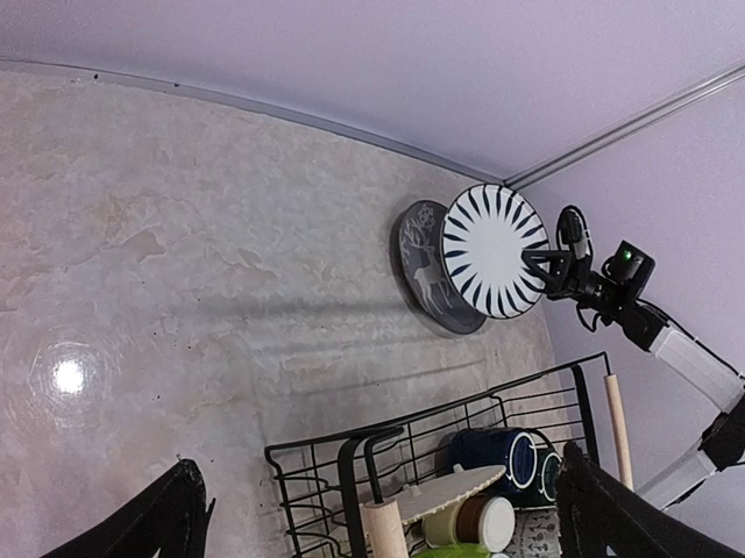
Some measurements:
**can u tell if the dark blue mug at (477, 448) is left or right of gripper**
Easy: right.

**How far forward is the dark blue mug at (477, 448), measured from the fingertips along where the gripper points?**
Roughly 0.256m.

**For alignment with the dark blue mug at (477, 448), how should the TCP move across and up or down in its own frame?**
You'd move 0.125m to the right and 0.293m down.

